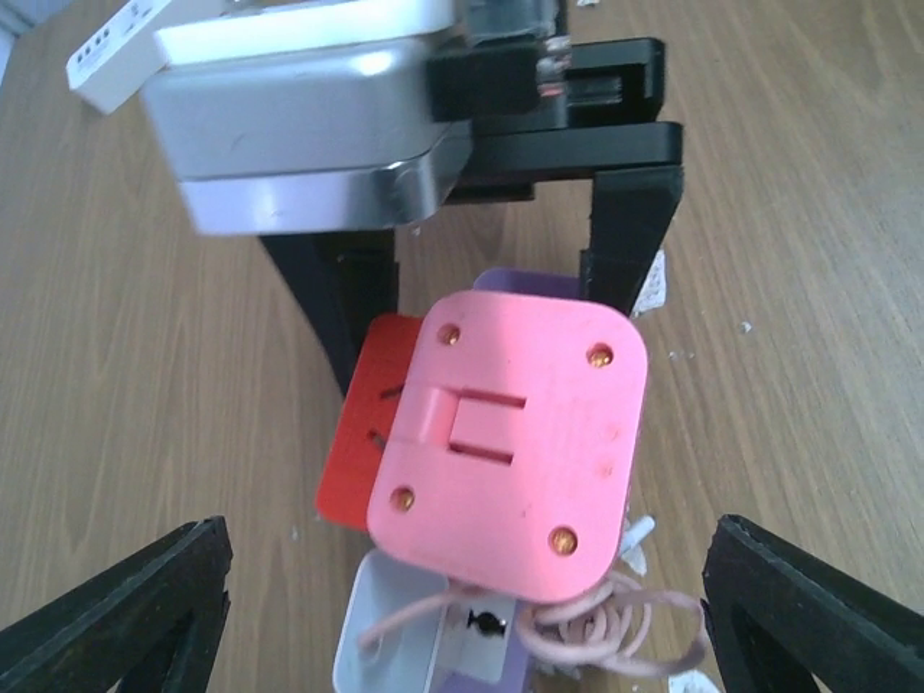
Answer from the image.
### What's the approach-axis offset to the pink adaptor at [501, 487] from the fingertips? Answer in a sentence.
Along where the gripper points, the separation between its tips and the pink adaptor at [501, 487] is 22 millimeters.

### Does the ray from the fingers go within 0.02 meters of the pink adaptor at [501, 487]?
Yes

